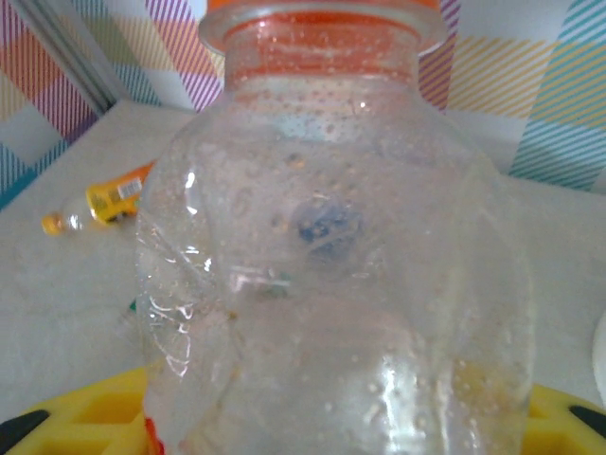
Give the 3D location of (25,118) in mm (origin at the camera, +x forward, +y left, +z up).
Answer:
(677, 503, 202)

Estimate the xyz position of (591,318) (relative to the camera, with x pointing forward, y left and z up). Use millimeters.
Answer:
(348, -277, -85)

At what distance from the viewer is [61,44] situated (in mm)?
678

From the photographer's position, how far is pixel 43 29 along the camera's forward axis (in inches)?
25.81

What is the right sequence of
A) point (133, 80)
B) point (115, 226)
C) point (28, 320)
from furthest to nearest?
point (133, 80) → point (115, 226) → point (28, 320)

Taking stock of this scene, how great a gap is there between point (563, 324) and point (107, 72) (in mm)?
824

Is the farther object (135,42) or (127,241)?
(135,42)

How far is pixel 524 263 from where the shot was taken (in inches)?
15.43

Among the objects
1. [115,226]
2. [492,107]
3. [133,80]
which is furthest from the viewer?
[133,80]

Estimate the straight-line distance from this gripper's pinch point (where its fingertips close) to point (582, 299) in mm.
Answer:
385

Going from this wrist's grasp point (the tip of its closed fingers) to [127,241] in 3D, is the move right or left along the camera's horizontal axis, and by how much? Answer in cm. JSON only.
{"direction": "left", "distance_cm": 24.5}

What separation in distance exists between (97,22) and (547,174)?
0.71m

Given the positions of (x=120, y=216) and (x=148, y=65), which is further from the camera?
(x=148, y=65)

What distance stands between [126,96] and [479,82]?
66.0 centimetres

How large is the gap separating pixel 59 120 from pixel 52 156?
7.3 cm

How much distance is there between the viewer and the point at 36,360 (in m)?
0.44

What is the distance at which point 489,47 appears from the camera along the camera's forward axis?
1.202 ft

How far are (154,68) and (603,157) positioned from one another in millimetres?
658

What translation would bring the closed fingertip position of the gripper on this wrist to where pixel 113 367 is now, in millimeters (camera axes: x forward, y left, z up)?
(326, 212, -122)

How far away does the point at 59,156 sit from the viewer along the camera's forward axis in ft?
2.46

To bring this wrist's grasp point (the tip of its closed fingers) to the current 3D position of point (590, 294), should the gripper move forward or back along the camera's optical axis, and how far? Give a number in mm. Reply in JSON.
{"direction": "forward", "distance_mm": 268}

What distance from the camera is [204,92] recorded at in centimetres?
62.7

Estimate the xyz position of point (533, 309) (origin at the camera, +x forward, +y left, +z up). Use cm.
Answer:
(36.3, -23.2, -7.9)

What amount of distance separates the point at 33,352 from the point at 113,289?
114 mm

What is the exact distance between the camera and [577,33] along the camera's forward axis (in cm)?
32.4

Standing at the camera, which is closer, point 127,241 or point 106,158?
point 127,241

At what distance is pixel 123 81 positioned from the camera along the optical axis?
714mm
